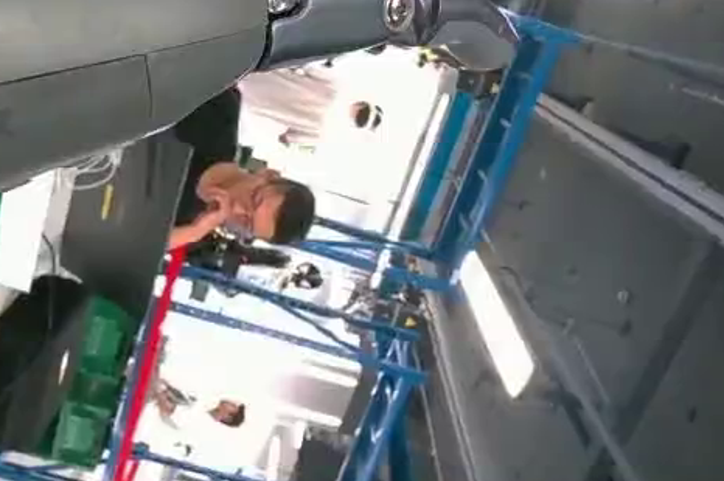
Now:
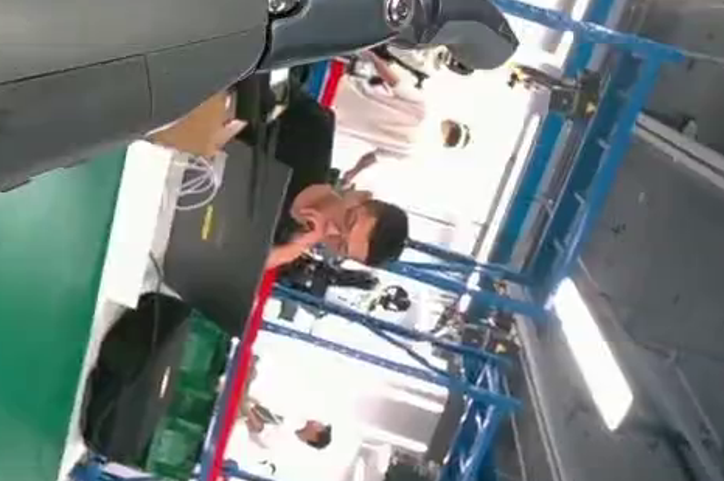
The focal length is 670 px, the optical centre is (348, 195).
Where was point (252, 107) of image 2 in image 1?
hidden
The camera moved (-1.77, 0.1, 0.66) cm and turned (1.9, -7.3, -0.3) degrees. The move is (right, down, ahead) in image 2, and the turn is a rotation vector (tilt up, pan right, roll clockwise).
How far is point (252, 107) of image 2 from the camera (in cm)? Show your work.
Same point in image 1: hidden, so can't triangulate
Depth ≈ 85.7 cm
